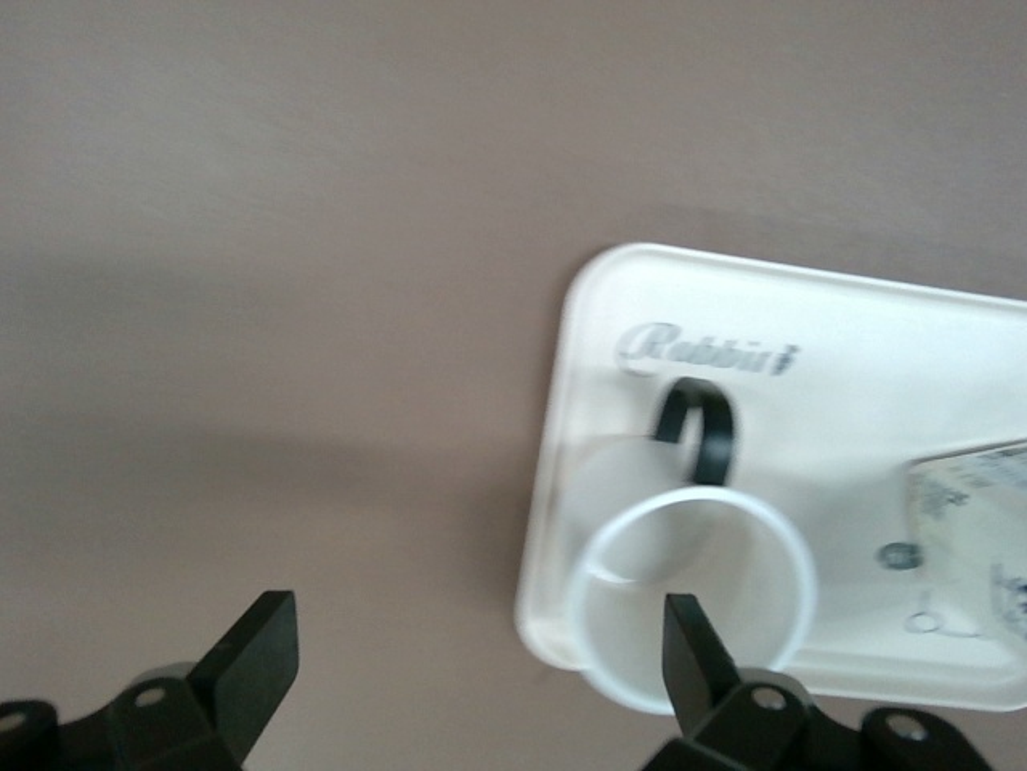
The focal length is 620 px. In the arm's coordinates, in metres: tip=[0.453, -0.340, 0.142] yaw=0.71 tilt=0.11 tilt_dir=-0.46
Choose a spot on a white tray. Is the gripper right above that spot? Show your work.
White tray: at (857, 378)
Going straight down, the gripper lands at: (484, 459)
Offset right in the picture ≈ 0.186 m
Offset up in the picture ≈ 0.037 m
Picture right, in the arm's axes = (cos(yaw), sin(yaw)) = (cos(0.71), sin(0.71)) = (0.758, 0.652)
Picture up, in the arm's axes = (-sin(yaw), cos(yaw)) = (-0.652, 0.758)
Move = offset right * picture right + offset up * picture up = 0.186 * (0.758, 0.652) + 0.037 * (-0.652, 0.758) = (0.117, 0.149) m
Goal = tip + move = (0.453, -0.340) + (0.117, 0.149) = (0.570, -0.191) m
Distance to move = sqrt(0.117^2 + 0.149^2) = 0.189 m
Lined up (within 0.02 m)? 0.189 >= 0.02, so no
